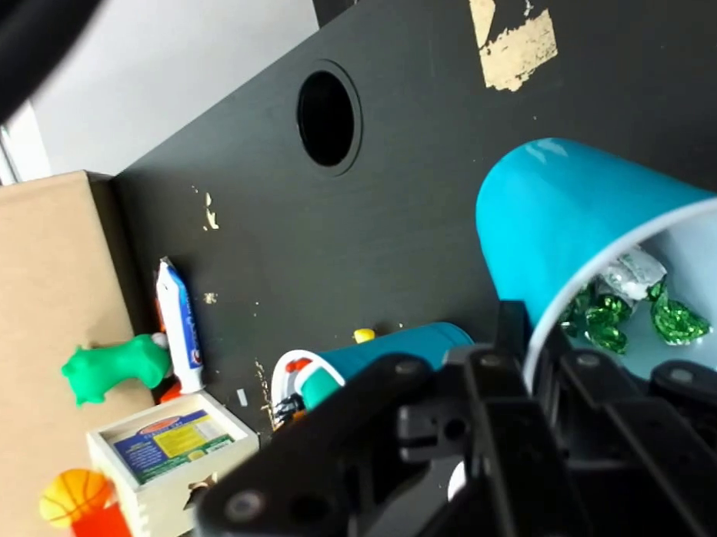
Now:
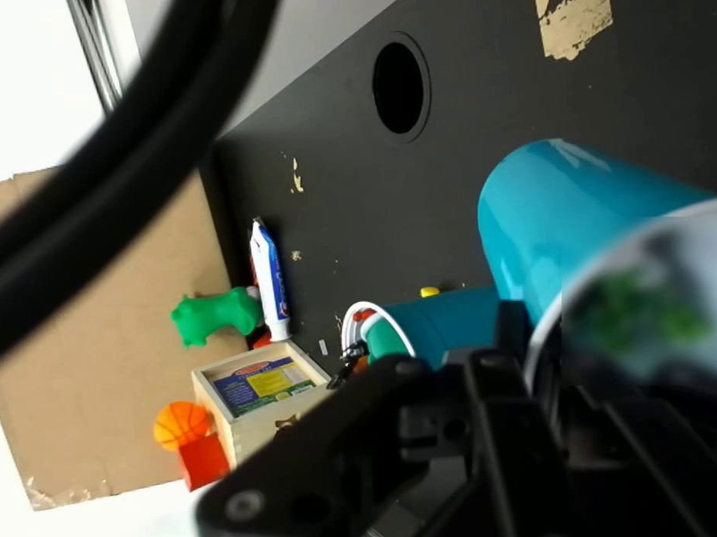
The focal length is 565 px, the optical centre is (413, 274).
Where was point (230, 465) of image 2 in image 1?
out of view
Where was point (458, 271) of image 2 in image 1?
[396, 311]
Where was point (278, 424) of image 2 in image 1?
[192, 487]
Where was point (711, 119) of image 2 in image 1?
[662, 150]
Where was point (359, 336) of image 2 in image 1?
[293, 389]
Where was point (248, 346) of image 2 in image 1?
[155, 400]
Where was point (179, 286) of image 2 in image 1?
[72, 337]
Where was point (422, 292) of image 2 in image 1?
[357, 335]
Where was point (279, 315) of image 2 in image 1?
[191, 364]
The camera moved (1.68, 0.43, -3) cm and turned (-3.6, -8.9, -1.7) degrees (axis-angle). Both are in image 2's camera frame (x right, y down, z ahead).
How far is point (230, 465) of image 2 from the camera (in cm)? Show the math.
Same point in image 1: out of view, so can't triangulate
Estimated depth: about 69.8 cm
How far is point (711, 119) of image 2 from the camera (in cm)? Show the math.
Same point in image 1: (662, 150)
Lens distortion: small
Corrected for the turn = (662, 150) rotated by (3.6, 8.9, 1.7) degrees = (786, 109)
Disparity in x = 786 - 711 = 75 px
Pixels from centre = 786 - 413 = 373 px
Depth = (focal length * move right - pixels from centre * move ahead) / disparity = (565 * 1.68 - 373 * (-3)) / 75 = (949.2 - (-1119)) / 75 = 2068.2 / 75 = 27.6 cm
